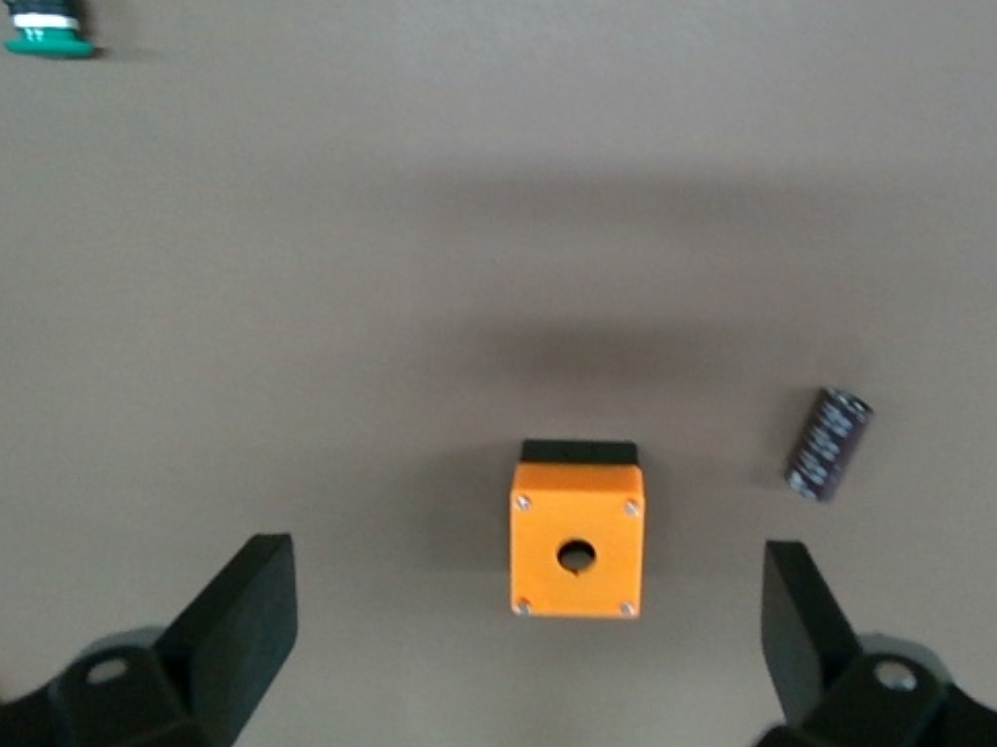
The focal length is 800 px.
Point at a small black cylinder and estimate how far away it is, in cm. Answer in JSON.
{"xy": [830, 442], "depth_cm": 46.4}
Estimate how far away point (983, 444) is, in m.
0.490
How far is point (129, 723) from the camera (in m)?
0.097
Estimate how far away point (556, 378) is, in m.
0.480
